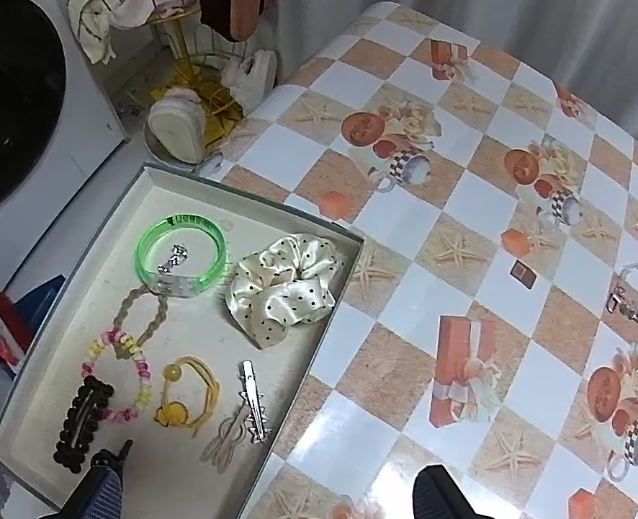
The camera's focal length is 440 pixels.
**please estimate depth for the point at (487,298)
A: 632 mm
B: 378 mm
C: 227 mm
D: 136 mm**
B

**Give me the depth of the point at (233,48).
A: 1874 mm
B: 627 mm
C: 1084 mm
D: 3240 mm**
C

**Kindly provide the distance between the point at (487,298) and the point at (228,307).
A: 226 mm
B: 471 mm
C: 983 mm**
A

**The point at (537,269) — depth?
A: 698 mm
B: 395 mm**
B

**Guess how far the point at (22,96) is from the lens.
A: 361 mm
B: 737 mm
C: 1505 mm
D: 177 mm**
B

